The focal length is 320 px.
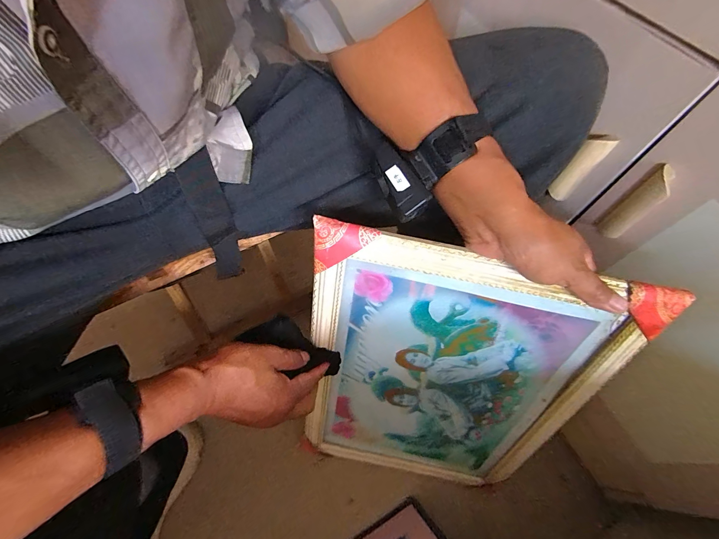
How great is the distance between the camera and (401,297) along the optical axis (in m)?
0.371

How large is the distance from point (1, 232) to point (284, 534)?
578mm

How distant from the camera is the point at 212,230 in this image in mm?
333

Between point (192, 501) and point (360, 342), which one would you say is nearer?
point (360, 342)

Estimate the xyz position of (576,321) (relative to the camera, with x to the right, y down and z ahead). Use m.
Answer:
(0.227, 0.054, 0.339)

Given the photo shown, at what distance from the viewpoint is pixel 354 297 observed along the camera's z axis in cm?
38.6

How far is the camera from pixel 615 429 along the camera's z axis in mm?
492

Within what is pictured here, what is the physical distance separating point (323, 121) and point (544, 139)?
0.220 metres

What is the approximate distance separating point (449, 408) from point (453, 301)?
0.213m

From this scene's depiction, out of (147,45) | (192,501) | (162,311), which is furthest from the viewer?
(162,311)

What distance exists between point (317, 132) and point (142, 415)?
0.964ft

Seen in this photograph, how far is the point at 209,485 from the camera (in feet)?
1.826

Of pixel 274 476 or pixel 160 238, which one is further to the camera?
pixel 274 476

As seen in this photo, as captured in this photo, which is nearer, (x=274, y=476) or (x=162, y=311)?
(x=274, y=476)

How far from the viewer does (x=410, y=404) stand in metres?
0.492

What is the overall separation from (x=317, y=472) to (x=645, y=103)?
0.707 meters

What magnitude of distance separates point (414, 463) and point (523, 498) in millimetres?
211

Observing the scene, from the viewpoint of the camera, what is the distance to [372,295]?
1.238 feet

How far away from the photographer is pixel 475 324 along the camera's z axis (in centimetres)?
37.6

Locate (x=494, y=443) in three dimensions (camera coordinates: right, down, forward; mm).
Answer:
(210, 270, 504)

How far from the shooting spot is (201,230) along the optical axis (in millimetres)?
326

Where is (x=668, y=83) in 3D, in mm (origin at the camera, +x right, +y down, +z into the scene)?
(286, -172, 300)

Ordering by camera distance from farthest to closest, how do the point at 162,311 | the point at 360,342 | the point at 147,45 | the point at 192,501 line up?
the point at 162,311 > the point at 192,501 > the point at 360,342 > the point at 147,45
